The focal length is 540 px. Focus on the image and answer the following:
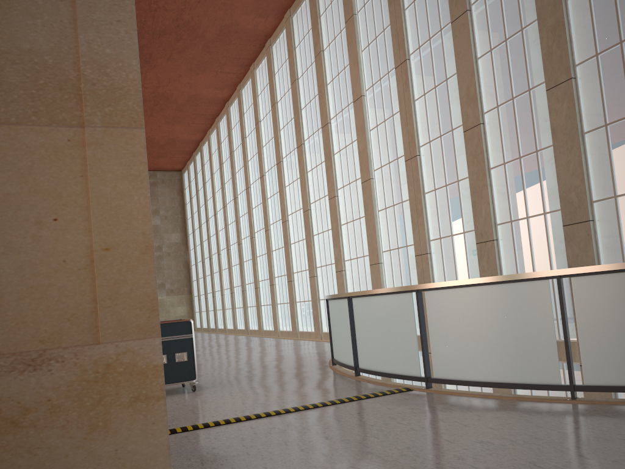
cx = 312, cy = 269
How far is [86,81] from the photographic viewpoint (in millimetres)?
5190

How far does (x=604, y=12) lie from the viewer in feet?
40.6

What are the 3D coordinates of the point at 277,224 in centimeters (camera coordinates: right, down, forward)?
(-215, -279, 3313)

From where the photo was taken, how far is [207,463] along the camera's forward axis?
5.92 meters

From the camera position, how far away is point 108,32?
532 cm

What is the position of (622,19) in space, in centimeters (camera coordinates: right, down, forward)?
(688, -556, 1198)

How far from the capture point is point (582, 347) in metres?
7.16

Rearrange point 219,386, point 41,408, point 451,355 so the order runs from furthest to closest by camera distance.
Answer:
1. point 219,386
2. point 451,355
3. point 41,408

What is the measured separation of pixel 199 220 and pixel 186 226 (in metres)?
7.07

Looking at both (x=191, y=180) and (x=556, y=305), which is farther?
(x=191, y=180)

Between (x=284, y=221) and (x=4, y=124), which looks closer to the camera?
(x=4, y=124)

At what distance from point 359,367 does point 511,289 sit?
421cm

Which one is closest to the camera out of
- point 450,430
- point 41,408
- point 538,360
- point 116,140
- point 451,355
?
point 41,408

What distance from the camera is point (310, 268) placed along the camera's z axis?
28.5 m

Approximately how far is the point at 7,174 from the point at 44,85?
3.02 ft

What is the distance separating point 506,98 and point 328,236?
1271 cm

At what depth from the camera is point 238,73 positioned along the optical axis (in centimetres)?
3627

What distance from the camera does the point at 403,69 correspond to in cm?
1959

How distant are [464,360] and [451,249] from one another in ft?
32.9

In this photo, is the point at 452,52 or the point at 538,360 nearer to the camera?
the point at 538,360

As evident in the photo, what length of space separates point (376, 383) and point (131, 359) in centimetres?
596

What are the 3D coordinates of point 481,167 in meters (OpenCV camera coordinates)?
(5.06, -3.08, 16.18)

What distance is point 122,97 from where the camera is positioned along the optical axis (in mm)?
5312
